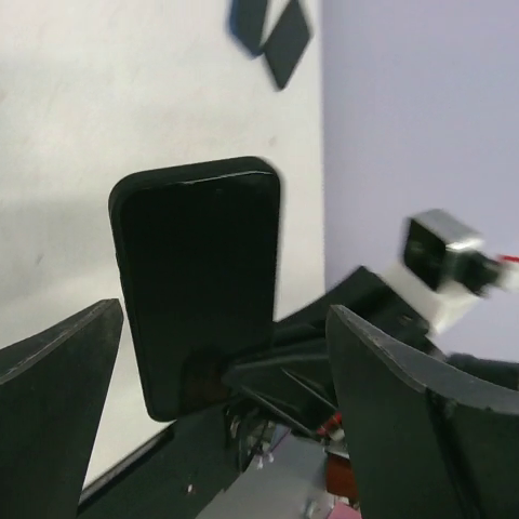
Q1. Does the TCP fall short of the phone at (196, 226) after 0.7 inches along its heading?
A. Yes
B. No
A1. A. Yes

